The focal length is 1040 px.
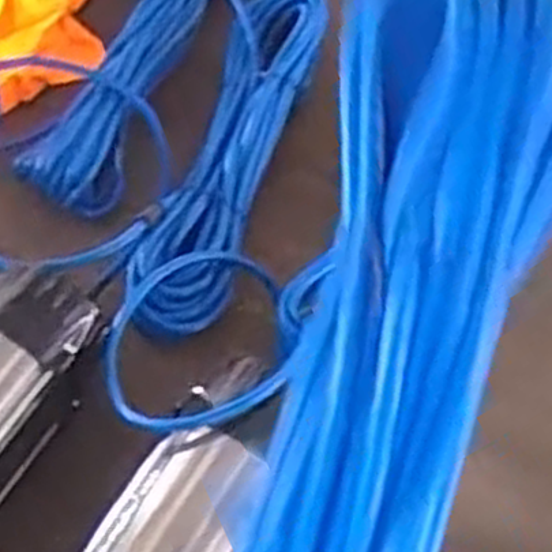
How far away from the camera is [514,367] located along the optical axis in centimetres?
128.0

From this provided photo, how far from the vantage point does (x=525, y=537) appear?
69.2cm

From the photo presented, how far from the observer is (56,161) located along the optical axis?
786 millimetres

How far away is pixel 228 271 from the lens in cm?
73.7

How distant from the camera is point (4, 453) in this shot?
0.635 meters

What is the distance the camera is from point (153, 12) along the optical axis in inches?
34.82

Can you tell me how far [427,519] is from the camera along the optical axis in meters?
0.318

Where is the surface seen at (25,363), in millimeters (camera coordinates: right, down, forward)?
(-158, 55, 641)

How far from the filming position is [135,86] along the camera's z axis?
2.744 ft

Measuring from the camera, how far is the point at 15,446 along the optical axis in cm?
64.1
